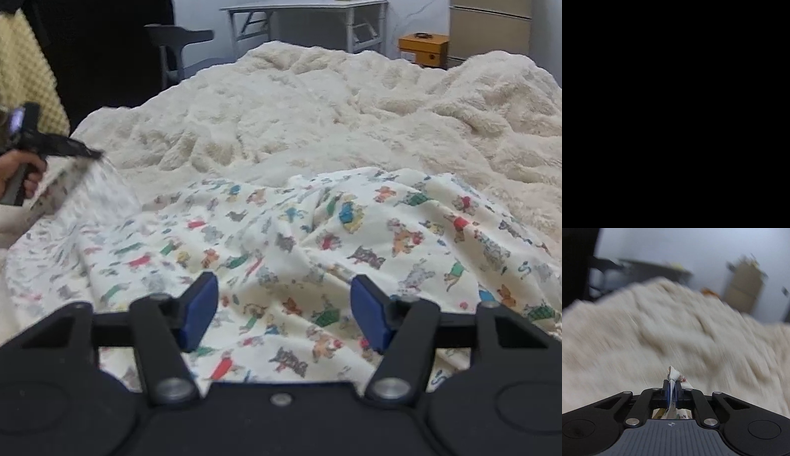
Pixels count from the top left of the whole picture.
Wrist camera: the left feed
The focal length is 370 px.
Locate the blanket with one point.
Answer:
(370, 119)

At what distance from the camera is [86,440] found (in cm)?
4.5

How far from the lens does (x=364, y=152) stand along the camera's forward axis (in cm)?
48.9

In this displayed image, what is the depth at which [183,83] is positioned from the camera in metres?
1.264

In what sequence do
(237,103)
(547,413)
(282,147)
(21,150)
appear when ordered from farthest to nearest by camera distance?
(237,103) > (282,147) > (21,150) > (547,413)

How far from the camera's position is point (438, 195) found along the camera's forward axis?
9.96 inches

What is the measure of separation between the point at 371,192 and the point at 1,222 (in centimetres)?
71.9

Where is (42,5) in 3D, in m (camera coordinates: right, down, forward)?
(-1.235, -1.108, 1.357)

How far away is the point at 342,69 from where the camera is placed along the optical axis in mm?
1184

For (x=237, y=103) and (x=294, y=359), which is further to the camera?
(x=237, y=103)

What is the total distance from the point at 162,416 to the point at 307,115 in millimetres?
840

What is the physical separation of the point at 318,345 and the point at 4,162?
58.8 centimetres

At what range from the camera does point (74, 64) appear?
1.664 m

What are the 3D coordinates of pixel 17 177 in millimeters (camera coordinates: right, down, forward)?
(-450, -75, 514)

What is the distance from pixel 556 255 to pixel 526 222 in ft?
0.222

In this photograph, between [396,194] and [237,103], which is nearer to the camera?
[396,194]

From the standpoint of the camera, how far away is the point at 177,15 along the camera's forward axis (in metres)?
2.240

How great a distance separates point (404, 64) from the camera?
3.809 ft
